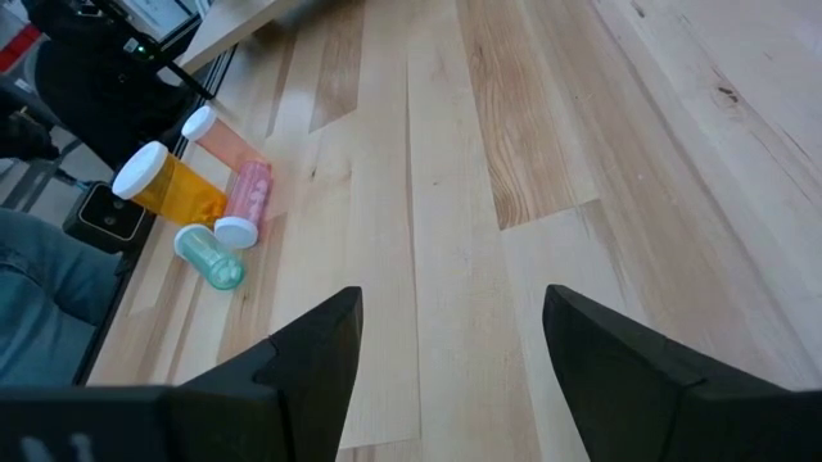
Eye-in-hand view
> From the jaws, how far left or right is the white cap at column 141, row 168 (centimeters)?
19.3 cm left, approximately.
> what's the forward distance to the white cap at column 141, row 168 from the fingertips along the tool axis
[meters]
About 0.176 m, forward only.
